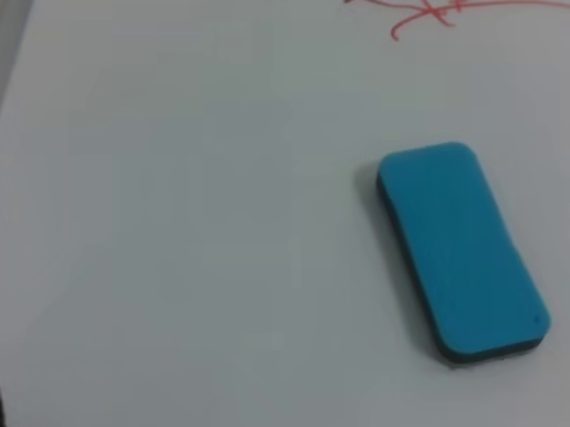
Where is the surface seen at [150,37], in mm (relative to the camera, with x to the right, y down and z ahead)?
(-72, -95, 460)

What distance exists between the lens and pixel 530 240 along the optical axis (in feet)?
1.287

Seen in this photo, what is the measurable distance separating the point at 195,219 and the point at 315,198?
5.8cm

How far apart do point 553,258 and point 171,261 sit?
0.572 feet

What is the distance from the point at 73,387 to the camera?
1.192 feet

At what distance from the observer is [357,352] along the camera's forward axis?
0.368 meters

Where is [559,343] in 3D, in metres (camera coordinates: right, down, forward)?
(0.118, 0.056, 0.368)

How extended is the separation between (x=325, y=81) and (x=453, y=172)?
0.284ft

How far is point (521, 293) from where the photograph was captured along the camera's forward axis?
1.210ft

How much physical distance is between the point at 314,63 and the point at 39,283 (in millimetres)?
178

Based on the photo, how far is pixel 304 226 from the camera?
0.399m

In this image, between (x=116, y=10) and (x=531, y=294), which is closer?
(x=531, y=294)

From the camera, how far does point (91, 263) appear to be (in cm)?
39.3

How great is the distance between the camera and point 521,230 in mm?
395

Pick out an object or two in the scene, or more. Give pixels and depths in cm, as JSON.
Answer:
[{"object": "eraser", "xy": [460, 249], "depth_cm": 37.8}, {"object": "notes", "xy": [455, 6], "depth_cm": 46.3}]

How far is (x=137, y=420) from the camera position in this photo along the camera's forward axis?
0.355m

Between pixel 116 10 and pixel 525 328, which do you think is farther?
pixel 116 10

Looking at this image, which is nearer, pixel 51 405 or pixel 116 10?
pixel 51 405
